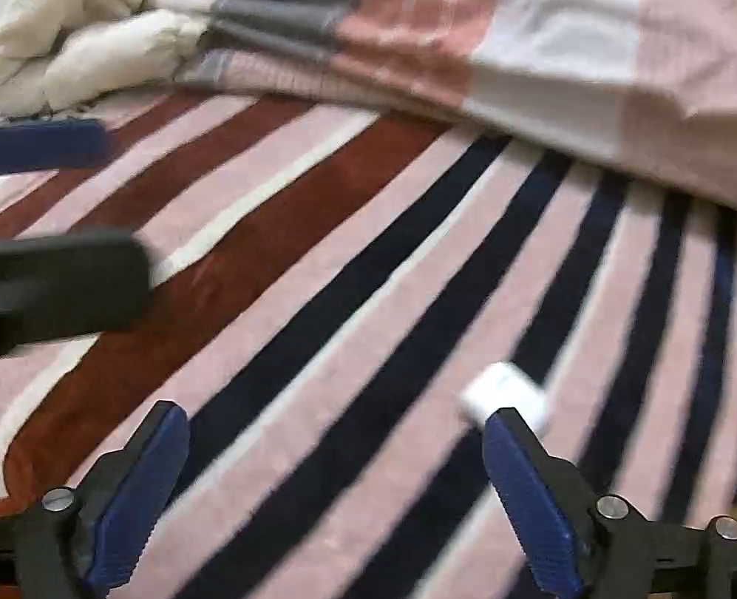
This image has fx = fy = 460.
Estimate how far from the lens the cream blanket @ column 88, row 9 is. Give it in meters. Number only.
0.485
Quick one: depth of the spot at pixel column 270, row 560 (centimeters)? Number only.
21.4
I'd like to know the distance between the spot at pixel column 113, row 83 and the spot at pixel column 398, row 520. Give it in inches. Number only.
24.7
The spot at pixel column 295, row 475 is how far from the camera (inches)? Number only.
9.7
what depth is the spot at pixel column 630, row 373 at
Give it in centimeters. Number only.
27.9
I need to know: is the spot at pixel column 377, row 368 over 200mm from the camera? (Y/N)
Y
